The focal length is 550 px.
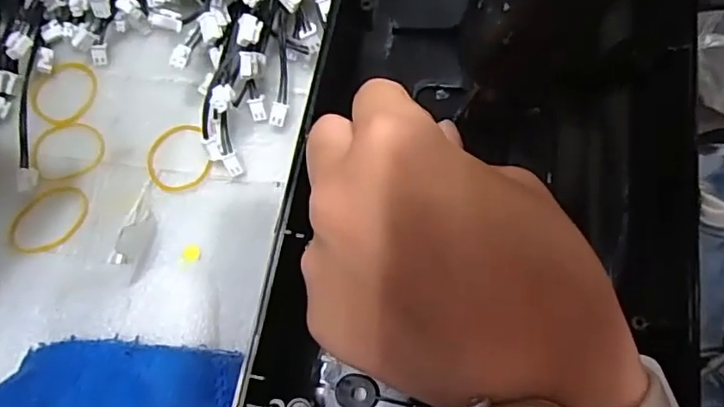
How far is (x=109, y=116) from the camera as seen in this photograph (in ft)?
0.806

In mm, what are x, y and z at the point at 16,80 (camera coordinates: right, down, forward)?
(-154, -55, 247)

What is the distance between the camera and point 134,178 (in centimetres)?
23.5

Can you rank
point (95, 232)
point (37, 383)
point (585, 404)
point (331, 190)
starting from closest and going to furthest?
point (585, 404) < point (331, 190) < point (37, 383) < point (95, 232)

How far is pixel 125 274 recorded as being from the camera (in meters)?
0.217

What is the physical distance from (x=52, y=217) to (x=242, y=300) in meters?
0.088

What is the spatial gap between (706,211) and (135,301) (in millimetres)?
348

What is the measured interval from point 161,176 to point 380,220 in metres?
0.132

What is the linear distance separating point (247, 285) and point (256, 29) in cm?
9.7

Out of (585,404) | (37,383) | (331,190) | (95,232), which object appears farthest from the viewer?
(95,232)

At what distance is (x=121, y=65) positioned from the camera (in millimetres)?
255

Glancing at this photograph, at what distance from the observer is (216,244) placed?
0.738 ft

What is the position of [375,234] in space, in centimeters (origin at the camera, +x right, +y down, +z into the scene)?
(0.3, 0.8, 14.4)

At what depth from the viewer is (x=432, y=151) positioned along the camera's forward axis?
145 millimetres

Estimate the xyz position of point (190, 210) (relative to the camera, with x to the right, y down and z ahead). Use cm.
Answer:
(-7.2, 0.3, 23.1)

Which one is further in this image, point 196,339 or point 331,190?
point 196,339

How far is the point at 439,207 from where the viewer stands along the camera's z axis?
0.141 meters

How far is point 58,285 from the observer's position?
0.713ft

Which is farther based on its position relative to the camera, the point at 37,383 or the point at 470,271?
the point at 37,383

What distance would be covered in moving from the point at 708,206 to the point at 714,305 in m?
0.066

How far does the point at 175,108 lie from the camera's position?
0.806ft

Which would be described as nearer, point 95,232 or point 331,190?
point 331,190

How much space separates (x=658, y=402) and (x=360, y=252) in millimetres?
79
